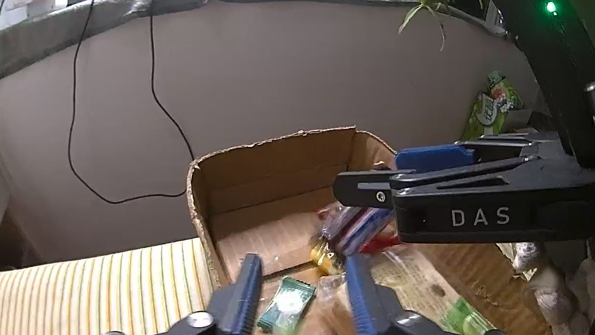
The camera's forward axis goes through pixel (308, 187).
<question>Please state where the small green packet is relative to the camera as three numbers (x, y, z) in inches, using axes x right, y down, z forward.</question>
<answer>(-0.5, 3.4, 8.0)</answer>
